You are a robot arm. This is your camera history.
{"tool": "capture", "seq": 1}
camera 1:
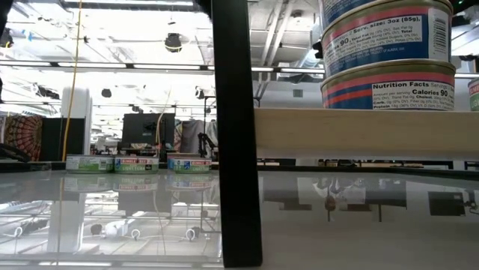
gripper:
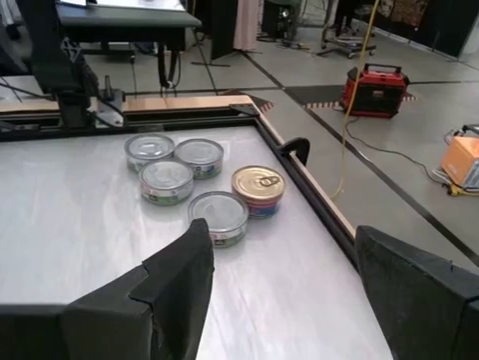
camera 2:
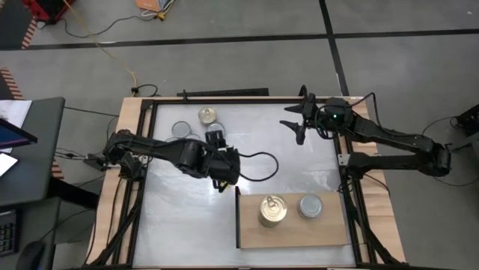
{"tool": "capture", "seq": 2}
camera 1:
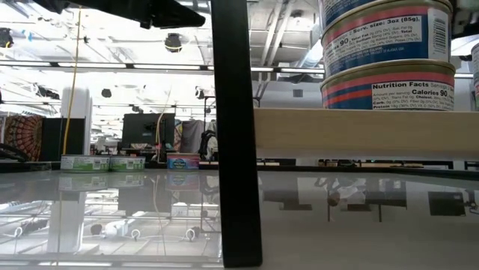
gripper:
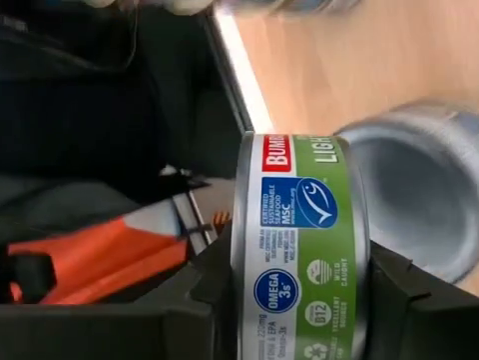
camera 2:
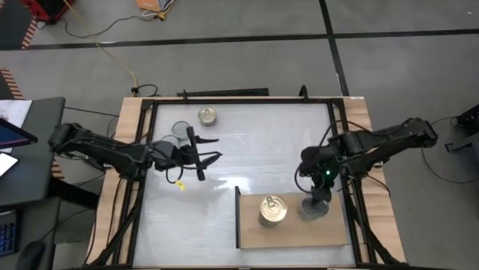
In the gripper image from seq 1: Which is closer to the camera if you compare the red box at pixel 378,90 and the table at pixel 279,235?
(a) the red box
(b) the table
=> (b)
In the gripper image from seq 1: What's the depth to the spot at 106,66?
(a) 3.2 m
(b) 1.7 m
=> (a)
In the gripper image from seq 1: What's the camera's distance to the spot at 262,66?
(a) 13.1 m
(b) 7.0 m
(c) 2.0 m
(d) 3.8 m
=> (d)
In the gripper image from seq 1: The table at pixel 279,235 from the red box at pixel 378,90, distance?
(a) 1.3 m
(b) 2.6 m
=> (b)
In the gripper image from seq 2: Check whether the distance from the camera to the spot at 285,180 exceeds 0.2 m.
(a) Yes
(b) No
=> (b)
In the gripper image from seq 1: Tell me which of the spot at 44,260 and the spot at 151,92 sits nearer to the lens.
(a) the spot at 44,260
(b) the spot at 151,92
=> (a)
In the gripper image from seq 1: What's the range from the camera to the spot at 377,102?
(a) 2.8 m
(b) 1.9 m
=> (a)
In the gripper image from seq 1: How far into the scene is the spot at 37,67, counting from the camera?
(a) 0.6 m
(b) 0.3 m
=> (a)
